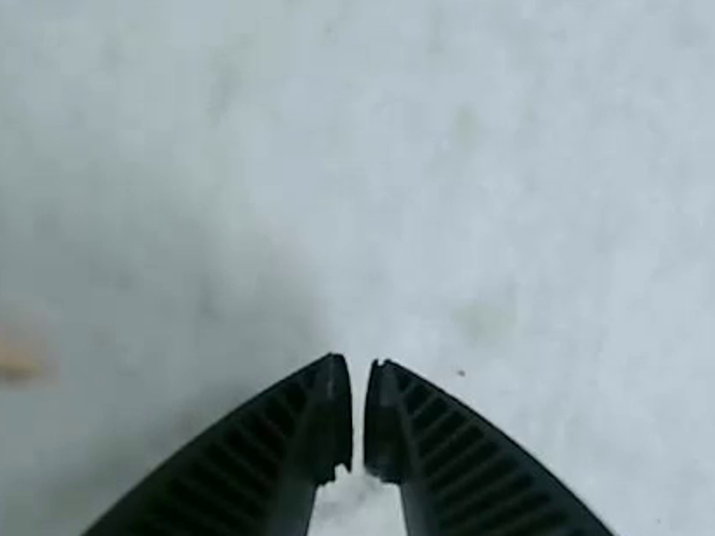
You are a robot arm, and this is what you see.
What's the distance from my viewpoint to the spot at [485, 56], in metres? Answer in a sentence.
Seen from the camera, the spot at [485, 56] lies at a depth of 0.143 meters.
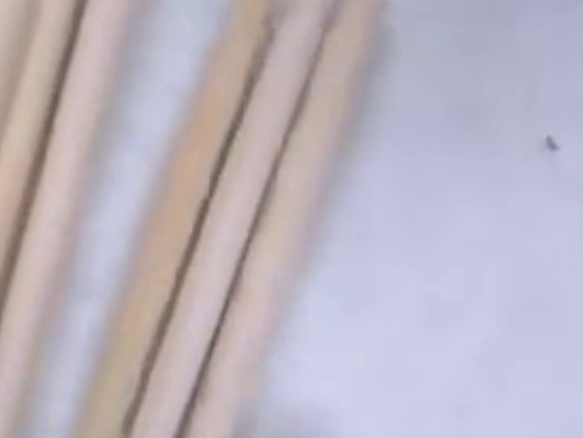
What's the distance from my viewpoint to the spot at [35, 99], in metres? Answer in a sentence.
Seen from the camera, the spot at [35, 99] lies at a depth of 0.113 meters.
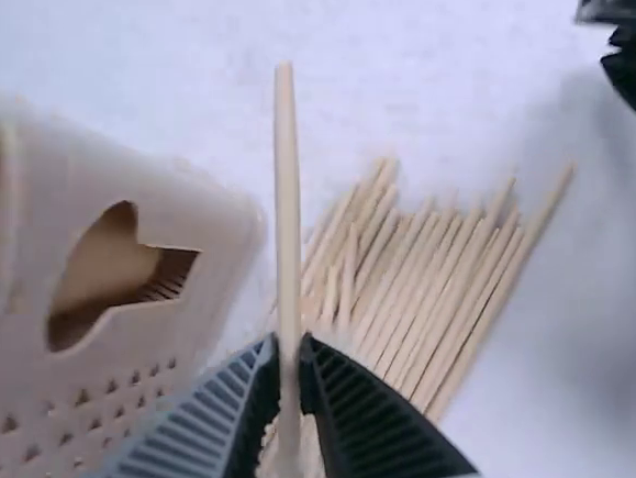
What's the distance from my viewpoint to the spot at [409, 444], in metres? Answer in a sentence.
Seen from the camera, the spot at [409, 444] lies at a depth of 0.089 meters.
